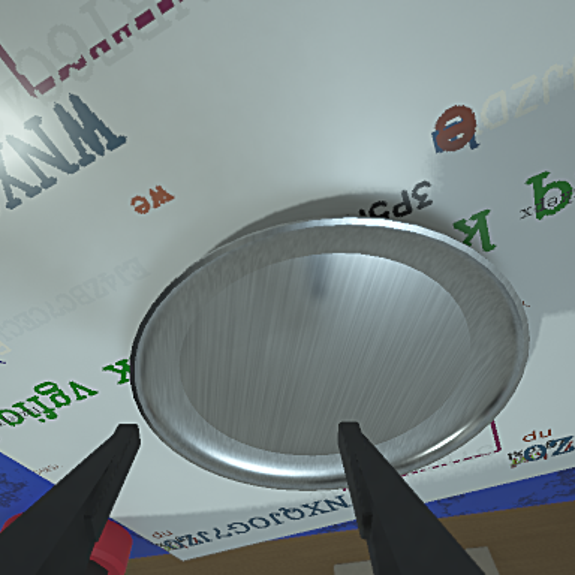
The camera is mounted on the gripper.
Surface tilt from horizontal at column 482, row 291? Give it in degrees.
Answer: 24 deg
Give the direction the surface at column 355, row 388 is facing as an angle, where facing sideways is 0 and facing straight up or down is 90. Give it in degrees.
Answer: 90 deg
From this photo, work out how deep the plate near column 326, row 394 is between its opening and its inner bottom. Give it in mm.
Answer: 10 mm
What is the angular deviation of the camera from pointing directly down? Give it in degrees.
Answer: 35 deg
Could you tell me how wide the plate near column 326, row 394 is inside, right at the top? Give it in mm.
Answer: 165 mm
